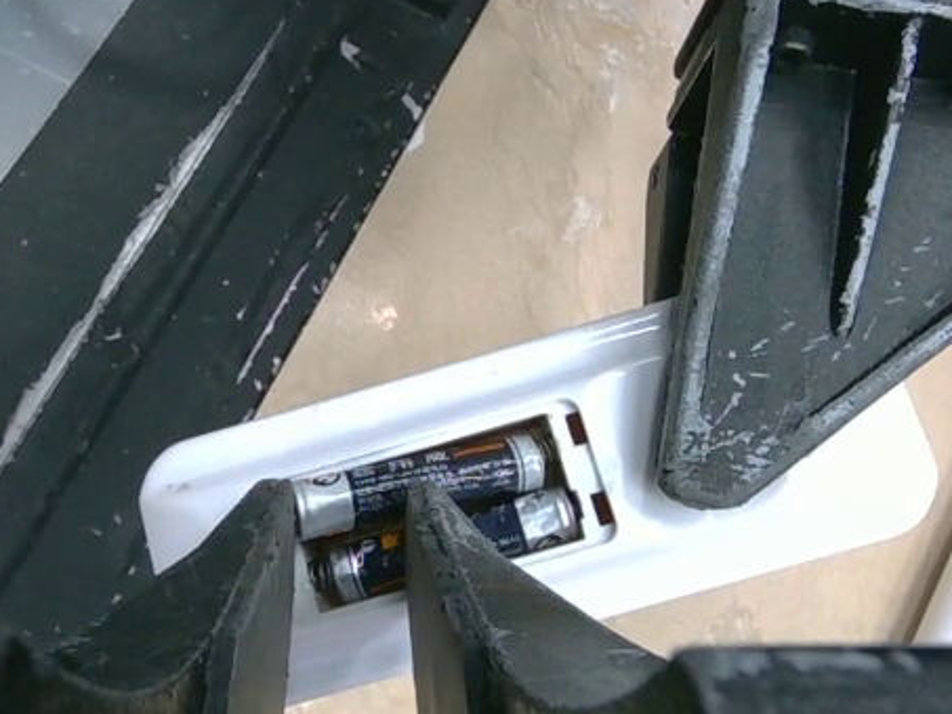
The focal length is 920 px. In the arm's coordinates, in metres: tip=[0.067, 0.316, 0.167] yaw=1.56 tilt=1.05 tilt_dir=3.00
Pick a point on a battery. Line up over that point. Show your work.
Battery: pixel (492, 465)
Going straight down, the gripper lands at: (348, 502)
Error right in the image ~ 0.023 m
Error up in the image ~ 0.006 m
Image right, in the arm's axes = (cos(yaw), sin(yaw)) = (cos(1.56), sin(1.56)) = (0.011, 1.000)
Image up, in the arm's axes = (-sin(yaw), cos(yaw)) = (-1.000, 0.011)
Move = error right * image right + error up * image up = 0.023 * (0.011, 1.000) + 0.006 * (-1.000, 0.011) = (-0.006, 0.023) m
Goal = tip + move = (0.067, 0.316) + (-0.006, 0.023) = (0.061, 0.339) m
Distance to move = sqrt((-0.006)**2 + 0.023**2) = 0.024 m
Already lined up (within 0.02 m)? 0.024 >= 0.02, so no
